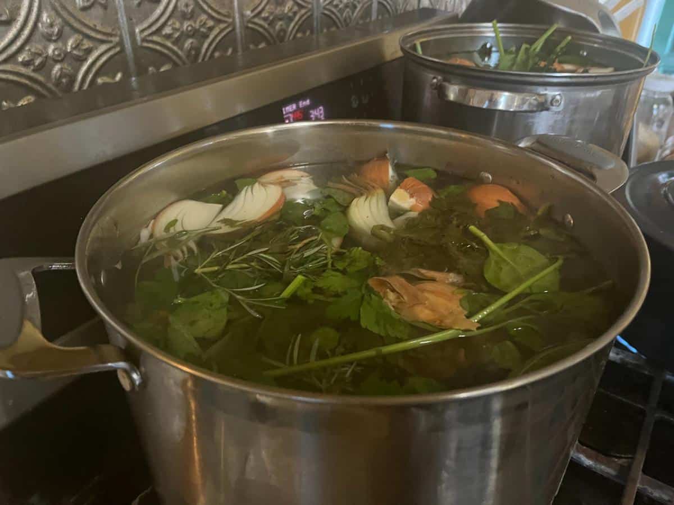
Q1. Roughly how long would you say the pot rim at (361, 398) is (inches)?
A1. 11.6 inches

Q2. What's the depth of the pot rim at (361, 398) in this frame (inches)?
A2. 15.0 inches

